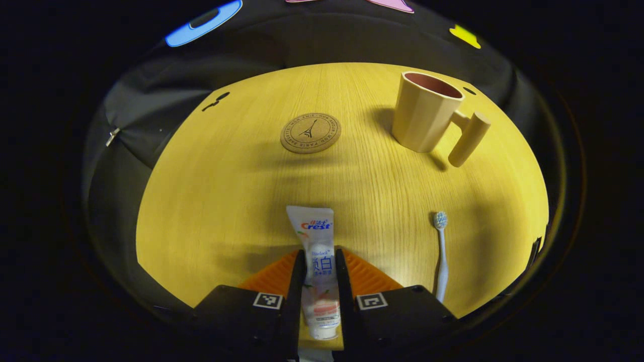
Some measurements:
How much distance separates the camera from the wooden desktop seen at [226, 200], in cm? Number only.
20.3

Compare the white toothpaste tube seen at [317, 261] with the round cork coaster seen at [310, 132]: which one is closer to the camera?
white toothpaste tube

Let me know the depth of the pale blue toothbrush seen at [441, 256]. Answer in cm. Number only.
12.9

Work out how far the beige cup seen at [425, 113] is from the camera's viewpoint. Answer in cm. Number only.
13.6

